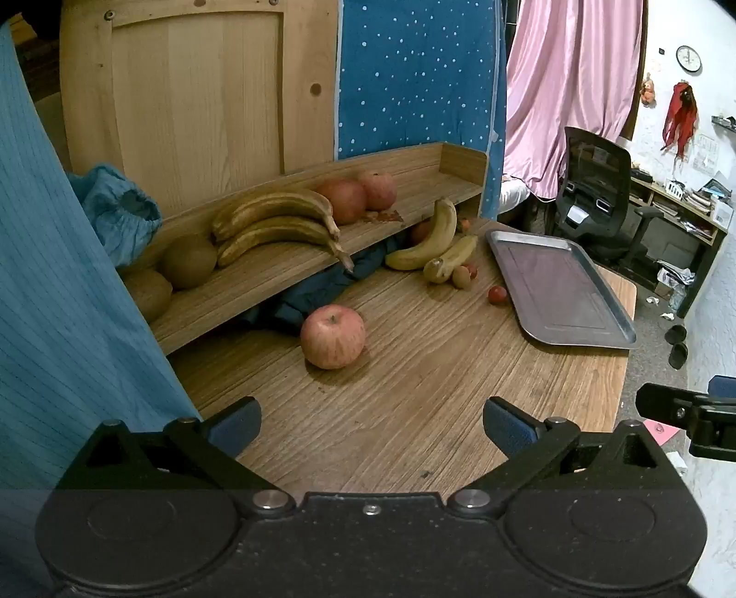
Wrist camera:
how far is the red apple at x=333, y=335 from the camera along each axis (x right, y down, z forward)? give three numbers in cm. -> -3.4, 1.7, 31.6
